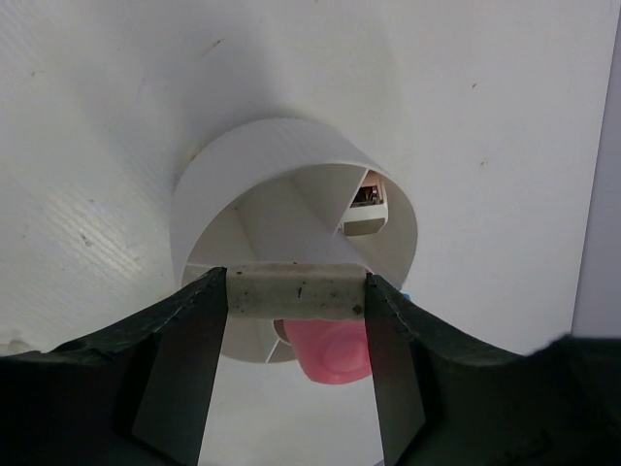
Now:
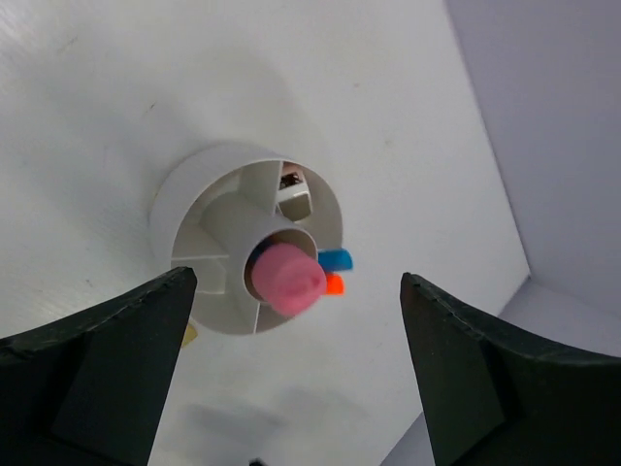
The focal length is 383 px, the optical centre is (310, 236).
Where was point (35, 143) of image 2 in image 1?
[56, 50]
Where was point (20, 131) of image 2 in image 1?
[39, 29]
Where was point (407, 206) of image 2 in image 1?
[474, 239]
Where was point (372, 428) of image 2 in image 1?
[350, 446]
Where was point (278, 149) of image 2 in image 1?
[360, 140]
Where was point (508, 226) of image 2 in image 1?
[569, 286]
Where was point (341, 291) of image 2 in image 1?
hidden
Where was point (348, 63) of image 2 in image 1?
[477, 55]
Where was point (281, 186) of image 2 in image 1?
[356, 203]
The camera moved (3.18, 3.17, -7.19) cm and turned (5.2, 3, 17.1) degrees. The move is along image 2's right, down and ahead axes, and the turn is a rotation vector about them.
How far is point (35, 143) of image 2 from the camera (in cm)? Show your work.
Same point in image 1: (56, 50)
Lens distortion: small
Without the rotation = (56, 50) rotated by (-5.2, -3, -17.1) degrees = (-5, 169)
Disparity in x = -5 - 35 = -40 px
Pixels from centre = -5 - 310 = -315 px
Depth = (focal length * move right - pixels from centre * move ahead) / disparity = (383 * 3.18 - (-315) * (-7.19)) / (-40) = (1217.94 - 2264.85) / (-40) = -1046.91 / (-40) = 26.2 cm
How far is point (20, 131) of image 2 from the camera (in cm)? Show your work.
Same point in image 1: (39, 29)
Lens distortion: small
Without the rotation = (39, 29) rotated by (-5.2, -3, -17.1) degrees = (-27, 154)
Disparity in x = -27 - 20 = -47 px
Pixels from centre = -27 - 310 = -337 px
Depth = (focal length * move right - pixels from centre * move ahead) / disparity = (383 * 3.18 - (-337) * (-7.19)) / (-47) = (1217.94 - 2423.03) / (-47) = -1205.09 / (-47) = 25.6 cm
